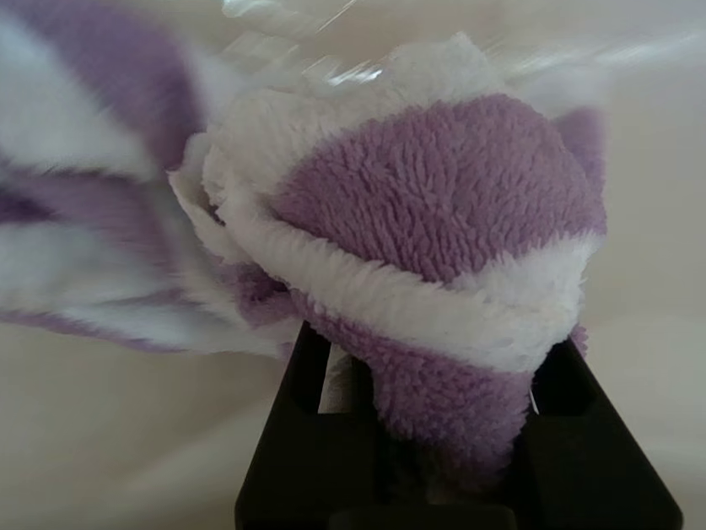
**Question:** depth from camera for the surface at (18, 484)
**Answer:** Maybe 18.1 centimeters.

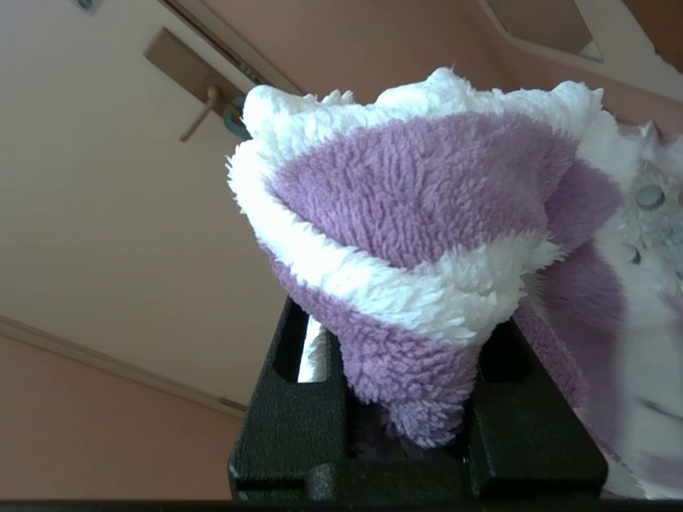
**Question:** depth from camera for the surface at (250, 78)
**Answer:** Maybe 108.0 centimeters.

